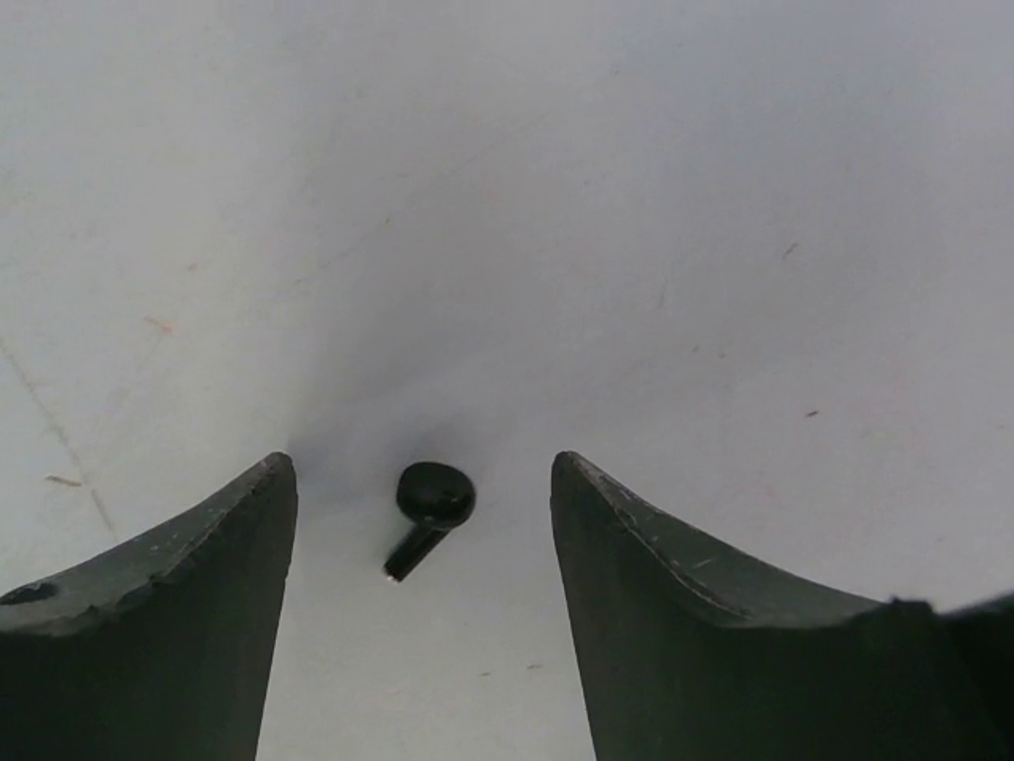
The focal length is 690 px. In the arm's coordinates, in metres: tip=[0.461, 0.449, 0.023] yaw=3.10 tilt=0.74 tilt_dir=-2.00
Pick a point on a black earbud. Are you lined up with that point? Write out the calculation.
Black earbud: at (438, 495)
Where the gripper would land, going straight down: (404, 448)
Error right in the image ≈ 0.005 m
Error up in the image ≈ -0.010 m
Image right, in the arm's axes = (cos(yaw), sin(yaw)) = (cos(3.10), sin(3.10)) = (-0.999, 0.042)
Image up, in the arm's axes = (-sin(yaw), cos(yaw)) = (-0.042, -0.999)
Move = error right × image right + error up × image up = 0.005 × (-0.999, 0.042) + (-0.010) × (-0.042, -0.999) = (-0.005, 0.010) m
Goal = tip + move = (0.461, 0.449) + (-0.005, 0.010) = (0.456, 0.459) m
Distance to move = √((-0.005)² + 0.010²) = 0.011 m
Lined up (within 0.02 m)? 0.011 < 0.02, so yes
